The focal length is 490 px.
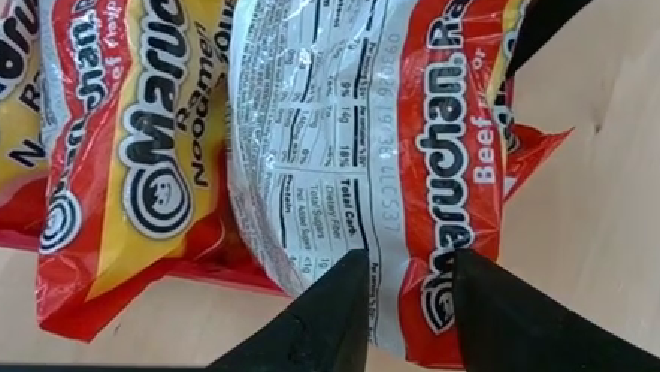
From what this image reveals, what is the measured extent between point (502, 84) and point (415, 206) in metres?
0.036

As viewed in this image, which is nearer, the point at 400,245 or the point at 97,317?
the point at 400,245

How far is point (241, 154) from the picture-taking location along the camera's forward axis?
5.08 inches

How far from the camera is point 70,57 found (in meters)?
0.141

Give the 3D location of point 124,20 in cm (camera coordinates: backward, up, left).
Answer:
(-13.4, 4.5, 5.5)

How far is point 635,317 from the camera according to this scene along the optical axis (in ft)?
0.694

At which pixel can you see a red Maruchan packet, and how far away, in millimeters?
(377, 132), 108 millimeters

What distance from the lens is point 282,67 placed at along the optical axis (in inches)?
4.82

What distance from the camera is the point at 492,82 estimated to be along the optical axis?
0.105 m

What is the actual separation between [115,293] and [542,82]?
0.214m

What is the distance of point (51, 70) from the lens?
14.4 cm

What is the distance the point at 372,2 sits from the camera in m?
0.112

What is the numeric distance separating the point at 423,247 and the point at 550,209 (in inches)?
5.83

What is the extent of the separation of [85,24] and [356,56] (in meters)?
0.081

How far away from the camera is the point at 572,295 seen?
0.704 ft

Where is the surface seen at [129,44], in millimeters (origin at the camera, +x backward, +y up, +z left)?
(-132, 38, 53)

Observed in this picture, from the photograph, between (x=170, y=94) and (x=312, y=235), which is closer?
(x=312, y=235)

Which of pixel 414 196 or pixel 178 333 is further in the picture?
pixel 178 333
